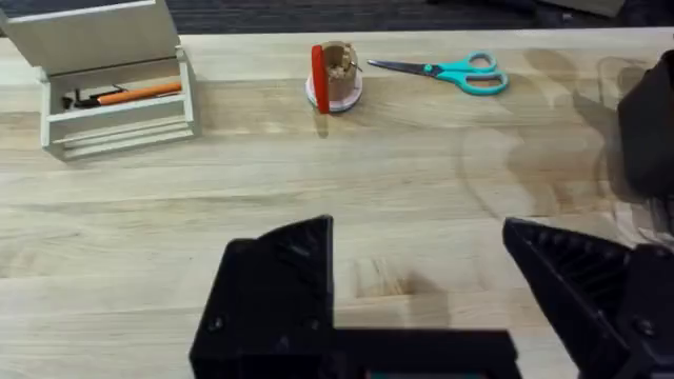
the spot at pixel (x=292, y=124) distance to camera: 54.2 centimeters
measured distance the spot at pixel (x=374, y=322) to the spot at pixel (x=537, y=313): 19.8 centimeters
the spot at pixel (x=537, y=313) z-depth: 46.1 centimeters
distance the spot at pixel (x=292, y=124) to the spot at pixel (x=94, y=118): 25.6 centimeters
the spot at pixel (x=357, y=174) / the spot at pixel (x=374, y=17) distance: 151.0 centimeters
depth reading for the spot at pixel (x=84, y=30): 46.5 centimeters
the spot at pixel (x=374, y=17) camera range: 179.1 centimeters
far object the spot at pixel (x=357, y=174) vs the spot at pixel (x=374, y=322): the spot at pixel (x=357, y=174)
